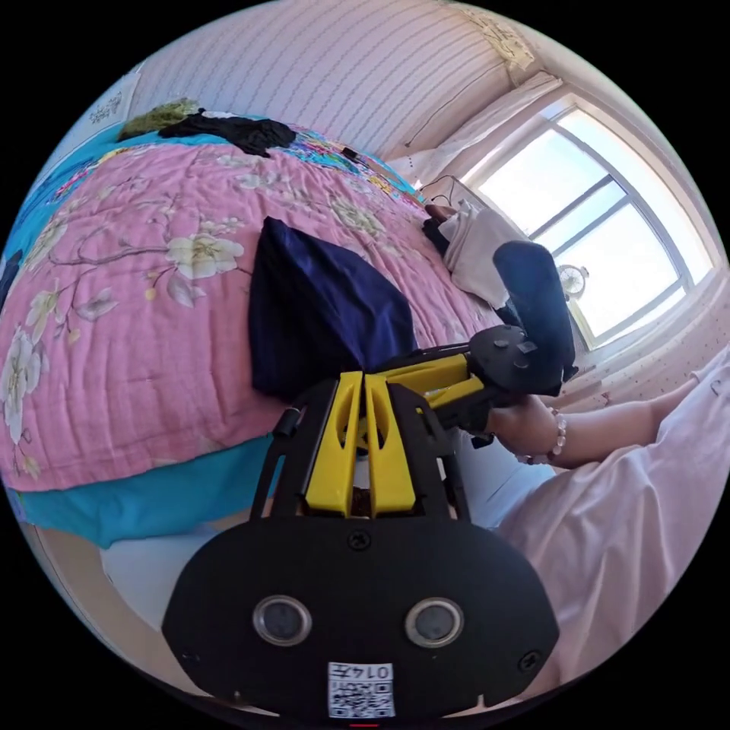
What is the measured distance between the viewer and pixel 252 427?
0.19 m

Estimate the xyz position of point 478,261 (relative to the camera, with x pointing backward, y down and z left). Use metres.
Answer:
(-0.651, -0.400, -0.397)

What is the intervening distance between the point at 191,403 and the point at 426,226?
1022 mm

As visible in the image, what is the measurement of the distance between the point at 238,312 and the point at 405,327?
0.853 ft

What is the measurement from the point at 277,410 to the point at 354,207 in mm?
650

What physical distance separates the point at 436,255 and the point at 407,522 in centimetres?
86.2

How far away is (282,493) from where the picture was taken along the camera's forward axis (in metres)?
0.06

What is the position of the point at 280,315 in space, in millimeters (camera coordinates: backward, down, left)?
(-243, -69, 108)

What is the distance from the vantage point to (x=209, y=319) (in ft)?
0.65

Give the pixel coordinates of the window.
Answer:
(578, 220)

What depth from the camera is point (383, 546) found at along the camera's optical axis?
4.4cm

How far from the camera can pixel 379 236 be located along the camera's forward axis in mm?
526

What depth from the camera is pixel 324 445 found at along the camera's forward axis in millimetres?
78

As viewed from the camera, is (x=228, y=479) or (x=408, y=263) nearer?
(x=228, y=479)

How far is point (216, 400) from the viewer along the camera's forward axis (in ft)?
0.59

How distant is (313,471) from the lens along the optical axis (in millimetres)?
69

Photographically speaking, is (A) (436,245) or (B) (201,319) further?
(A) (436,245)

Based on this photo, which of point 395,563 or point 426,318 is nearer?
point 395,563
